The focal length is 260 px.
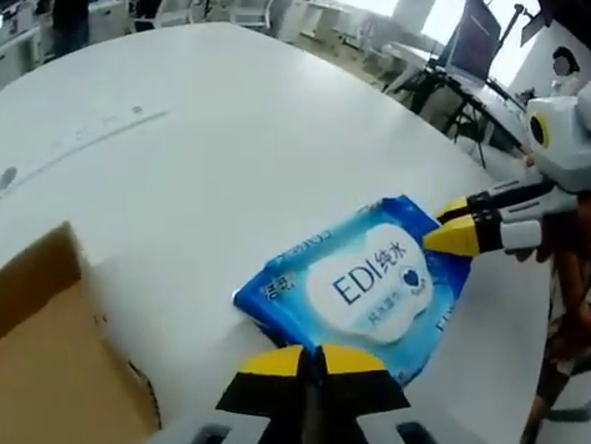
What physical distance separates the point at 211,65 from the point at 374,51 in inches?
83.96

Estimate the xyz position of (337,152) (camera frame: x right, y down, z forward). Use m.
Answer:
(0.051, -0.086, 0.315)

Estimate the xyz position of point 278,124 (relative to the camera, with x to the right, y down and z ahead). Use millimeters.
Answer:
(-23, -127, 326)

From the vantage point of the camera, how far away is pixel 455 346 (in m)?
0.18

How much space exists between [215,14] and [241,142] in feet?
9.95

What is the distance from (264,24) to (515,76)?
3.61m

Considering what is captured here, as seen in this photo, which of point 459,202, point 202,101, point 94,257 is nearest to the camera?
point 94,257

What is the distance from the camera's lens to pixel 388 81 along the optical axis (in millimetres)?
1936

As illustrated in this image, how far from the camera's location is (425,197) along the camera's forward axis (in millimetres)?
304

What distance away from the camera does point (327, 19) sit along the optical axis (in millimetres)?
3410

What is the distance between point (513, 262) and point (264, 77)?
19.77 inches

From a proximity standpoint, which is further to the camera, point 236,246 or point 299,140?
point 299,140

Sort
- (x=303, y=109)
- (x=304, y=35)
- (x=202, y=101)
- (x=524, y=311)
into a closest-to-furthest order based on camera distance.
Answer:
(x=524, y=311), (x=202, y=101), (x=303, y=109), (x=304, y=35)

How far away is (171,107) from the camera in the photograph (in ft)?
1.00

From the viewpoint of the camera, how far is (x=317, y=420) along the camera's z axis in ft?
0.43

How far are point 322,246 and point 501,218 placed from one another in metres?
0.14

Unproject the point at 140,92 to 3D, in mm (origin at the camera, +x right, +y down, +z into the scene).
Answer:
(-243, -199, 320)

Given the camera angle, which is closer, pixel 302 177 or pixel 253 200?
pixel 253 200

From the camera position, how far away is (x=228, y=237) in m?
0.21

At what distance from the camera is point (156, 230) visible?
193 mm

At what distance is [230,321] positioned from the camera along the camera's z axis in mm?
165

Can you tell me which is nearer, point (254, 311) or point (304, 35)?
point (254, 311)

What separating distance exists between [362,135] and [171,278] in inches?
12.32
